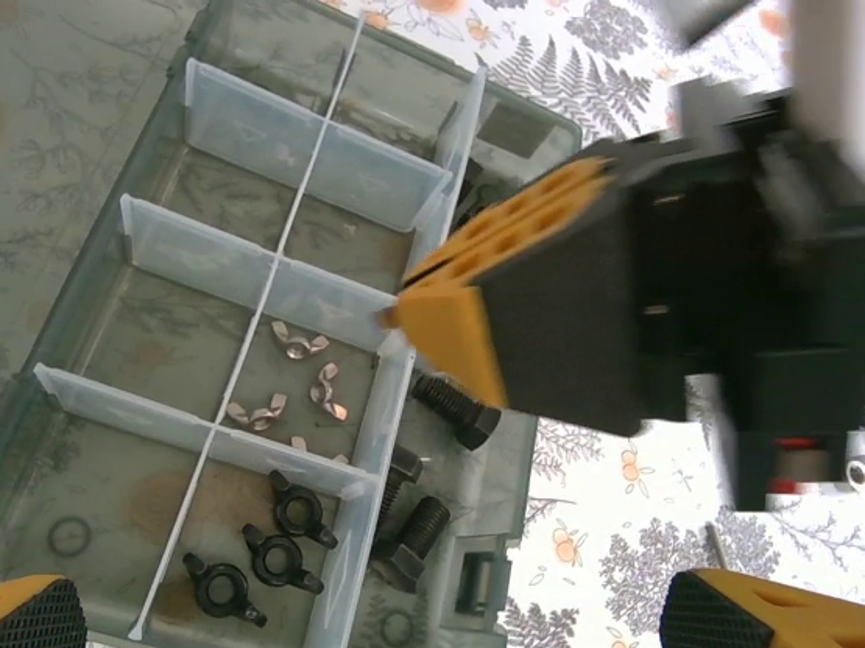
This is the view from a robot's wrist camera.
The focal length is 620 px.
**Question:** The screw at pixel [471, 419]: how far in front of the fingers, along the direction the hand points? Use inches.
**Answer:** 7in forward.

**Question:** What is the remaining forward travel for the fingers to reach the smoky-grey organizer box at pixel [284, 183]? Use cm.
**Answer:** Estimated 26cm.

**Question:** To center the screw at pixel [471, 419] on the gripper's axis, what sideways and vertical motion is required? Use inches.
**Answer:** Move the gripper 2in right and 3in down.

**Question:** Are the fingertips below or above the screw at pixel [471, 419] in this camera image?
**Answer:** In the camera image, the fingertips are below the screw at pixel [471, 419].

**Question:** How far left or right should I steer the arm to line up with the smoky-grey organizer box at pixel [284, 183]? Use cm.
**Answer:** Just about 4cm left.

